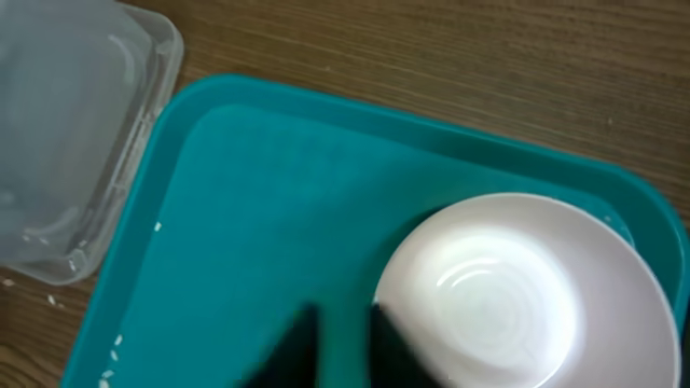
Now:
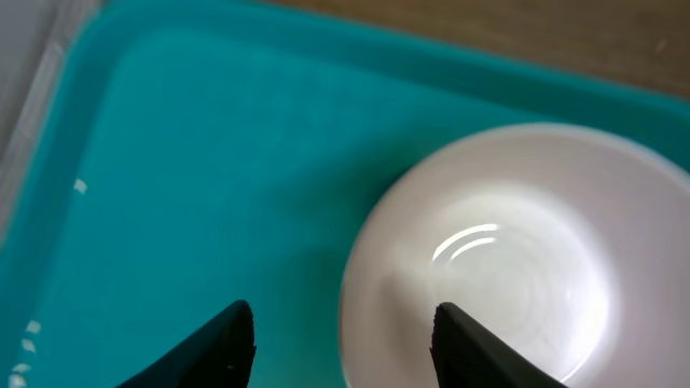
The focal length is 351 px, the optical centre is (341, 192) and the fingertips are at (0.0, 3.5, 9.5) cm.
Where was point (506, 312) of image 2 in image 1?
[496, 328]
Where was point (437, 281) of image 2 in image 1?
[441, 302]
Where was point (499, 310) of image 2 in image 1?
[490, 327]
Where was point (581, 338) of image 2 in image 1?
[555, 351]
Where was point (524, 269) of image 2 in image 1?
[511, 295]
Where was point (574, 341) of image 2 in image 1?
[549, 352]
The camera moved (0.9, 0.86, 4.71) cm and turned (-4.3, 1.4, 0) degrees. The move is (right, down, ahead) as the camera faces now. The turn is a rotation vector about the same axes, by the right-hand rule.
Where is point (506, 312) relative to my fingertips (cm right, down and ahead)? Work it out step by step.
In image 1: (496, 328)
Lens distortion: small
Without the rotation = (496, 328) rotated by (4.3, -1.4, 0) degrees = (482, 297)
Parallax in x = 482 - 506 = -24 px
Pixels from centre = 482 - 341 = 141 px
Depth = (focal length * move right - pixels from centre * move ahead) / parallax = (351 * 0.9 - 141 * 4.71) / (-24) = (315.9 - 664.11) / (-24) = -348.21 / (-24) = 14.5 cm
Right of the camera = (x - centre x) * depth / focal length = (506 - 341) * 14.5 / 351 = 6.8 cm
Down from the camera = (y - centre y) * depth / focal length = (312 - 192) * 14.5 / 351 = 5.0 cm
From the fingertips = (right, down, depth) - fingertips = (6.8, 5.0, 14.5) - (0.0, 3.5, 9.5) = (6.8, 1.5, 5.0) cm
Would the fingertips close on that exact spot? no
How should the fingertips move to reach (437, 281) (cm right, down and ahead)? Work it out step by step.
In image 1: (441, 302)
Lens distortion: small
Without the rotation = (441, 302) rotated by (4.3, -1.4, 0) degrees = (430, 273)
Parallax in y = 273 - 281 = -8 px, too small to triangulate
Depth ~ 14.3 cm
Right of the camera = (x - centre x) * depth / focal length = (437 - 341) * 14.3 / 351 = 3.9 cm
Down from the camera = (y - centre y) * depth / focal length = (281 - 192) * 14.3 / 351 = 3.6 cm
From the fingertips = (right, down, depth) - fingertips = (3.9, 3.6, 14.3) - (0.0, 3.5, 9.5) = (3.9, 0.1, 4.8) cm
Would the fingertips close on that exact spot? no
